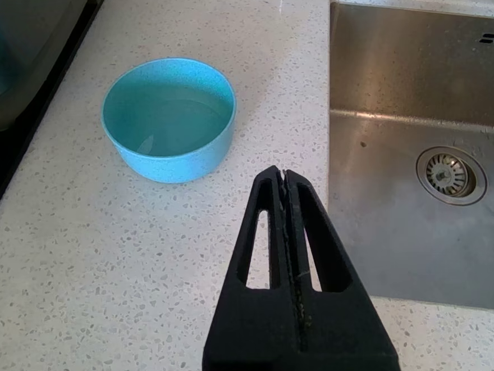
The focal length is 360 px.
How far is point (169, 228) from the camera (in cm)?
29.5
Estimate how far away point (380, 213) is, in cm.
45.7
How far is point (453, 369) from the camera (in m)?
0.246
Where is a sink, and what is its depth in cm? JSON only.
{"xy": [454, 162], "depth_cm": 49.7}
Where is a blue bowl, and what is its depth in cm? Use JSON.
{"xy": [168, 120], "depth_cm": 33.9}
